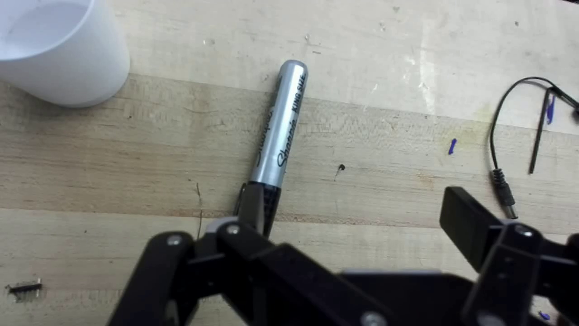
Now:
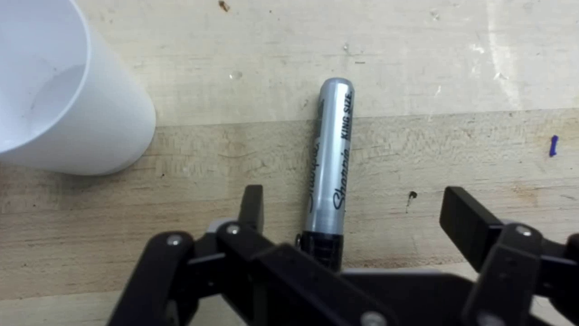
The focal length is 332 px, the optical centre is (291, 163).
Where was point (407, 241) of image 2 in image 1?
[331, 203]
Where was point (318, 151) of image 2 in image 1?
[271, 118]
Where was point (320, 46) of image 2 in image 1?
[285, 32]
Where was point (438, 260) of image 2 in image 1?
[352, 221]
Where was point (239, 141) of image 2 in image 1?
[204, 99]
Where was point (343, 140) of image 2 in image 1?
[292, 112]
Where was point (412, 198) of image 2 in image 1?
[340, 170]
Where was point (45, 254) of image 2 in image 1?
[5, 170]
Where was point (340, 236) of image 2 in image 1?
[278, 189]
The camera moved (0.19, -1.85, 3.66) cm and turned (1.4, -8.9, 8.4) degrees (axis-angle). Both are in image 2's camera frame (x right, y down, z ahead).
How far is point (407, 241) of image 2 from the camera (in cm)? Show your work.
Same point in image 1: (331, 203)
Lens distortion: small
Corrected for the turn = (331, 203) rotated by (-1.4, 8.9, -8.4) degrees = (391, 202)
Parallax in y = 202 - 241 = -39 px
Pixels from centre = 202 - 163 = 39 px
Depth = (focal length × move down - pixels from centre × move ahead) / parallax = (332 × (-1.85) - 39 × 3.66) / (-39) = (-614.2 - 142.74) / (-39) = -756.94 / (-39) = 19.4 cm
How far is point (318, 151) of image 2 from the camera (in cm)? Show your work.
Same point in image 1: (271, 118)
Lens distortion: small
Corrected for the turn = (271, 118) rotated by (-1.4, 8.9, -8.4) degrees = (317, 126)
Parallax in y = 126 - 151 = -25 px
Pixels from centre = 126 - 163 = -37 px
Depth = (focal length × move down - pixels from centre × move ahead) / parallax = (332 × (-1.85) - (-37) × 3.66) / (-25) = (-614.2 - (-135.42)) / (-25) = -478.78 / (-25) = 19.2 cm
